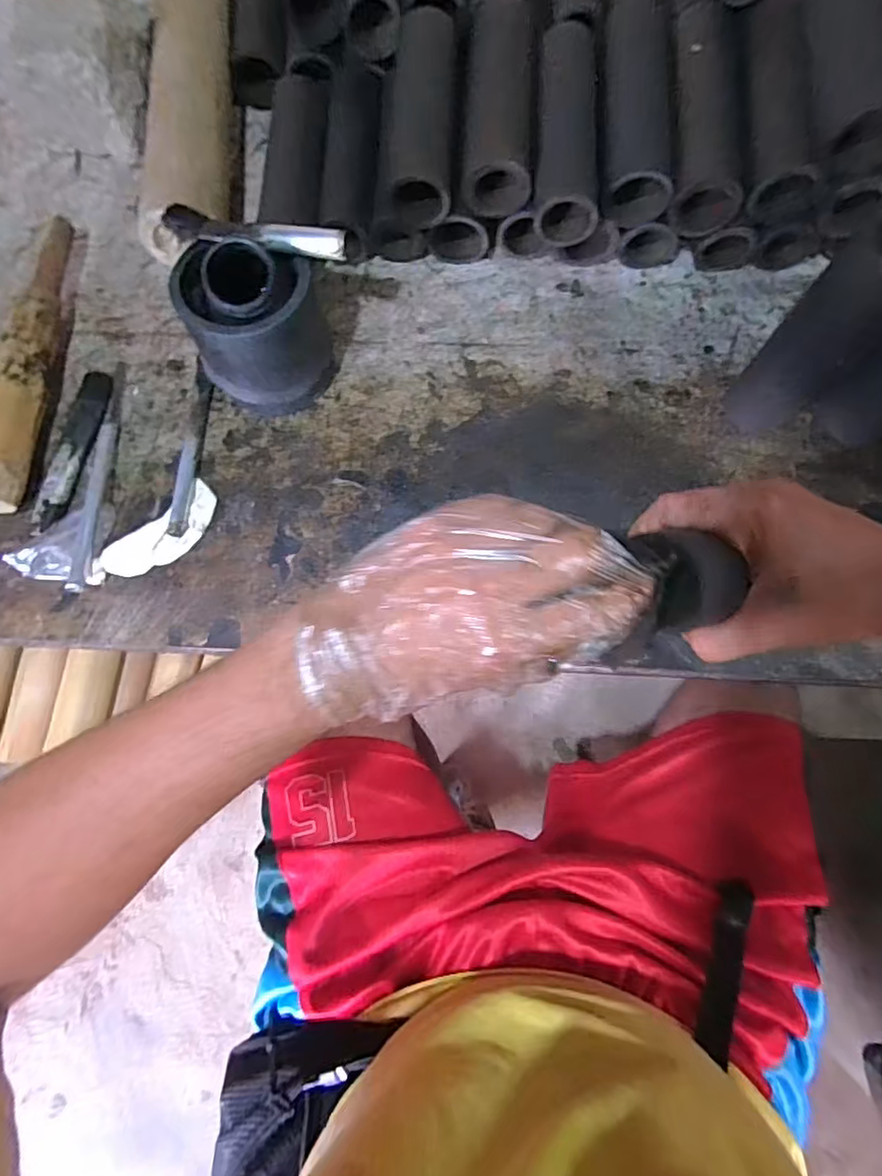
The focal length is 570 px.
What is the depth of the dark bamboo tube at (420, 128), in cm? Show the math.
Opposite edges: (428, 2), (417, 228)
Real span ≈ 19.3 cm
Span in the image = √((428 - 417)² + (228 - 2)²) = 226 px
Distance = focal length × real span / span in the image = 570 × 19.3 / 226 = 48.7 cm
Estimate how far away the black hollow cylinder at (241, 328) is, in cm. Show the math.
Opposite edges: (251, 243), (252, 410)
Real span ≈ 13.3 cm
Span in the image = √((252 - 251)² + (410 - 243)²) = 167 px
Distance = focal length × real span / span in the image = 570 × 13.3 / 167 = 45.4 cm
